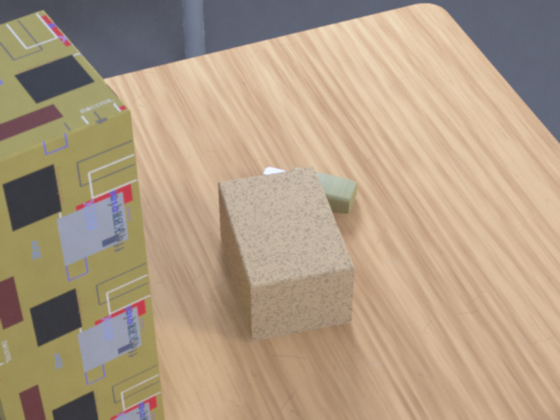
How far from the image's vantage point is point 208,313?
2.009ft

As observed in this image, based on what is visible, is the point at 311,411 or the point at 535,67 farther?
the point at 535,67

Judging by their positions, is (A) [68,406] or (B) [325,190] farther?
(B) [325,190]

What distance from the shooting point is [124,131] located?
0.429 metres

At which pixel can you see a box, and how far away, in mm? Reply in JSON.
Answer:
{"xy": [285, 253], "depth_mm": 586}

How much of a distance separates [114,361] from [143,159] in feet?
0.691

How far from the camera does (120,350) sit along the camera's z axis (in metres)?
0.503

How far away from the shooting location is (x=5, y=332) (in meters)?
0.458

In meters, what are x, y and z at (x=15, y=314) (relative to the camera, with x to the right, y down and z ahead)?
(-0.099, 0.039, 0.454)

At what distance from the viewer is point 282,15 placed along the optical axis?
6.243ft

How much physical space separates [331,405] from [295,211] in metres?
0.099

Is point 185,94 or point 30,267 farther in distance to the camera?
point 185,94

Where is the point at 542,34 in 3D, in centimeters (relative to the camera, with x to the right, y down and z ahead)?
(40.1, -26.9, 186.7)

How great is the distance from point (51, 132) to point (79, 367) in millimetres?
120

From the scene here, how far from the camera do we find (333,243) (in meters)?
0.591

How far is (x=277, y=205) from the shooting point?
0.610 m

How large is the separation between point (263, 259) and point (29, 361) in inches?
5.71

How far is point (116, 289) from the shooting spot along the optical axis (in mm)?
478
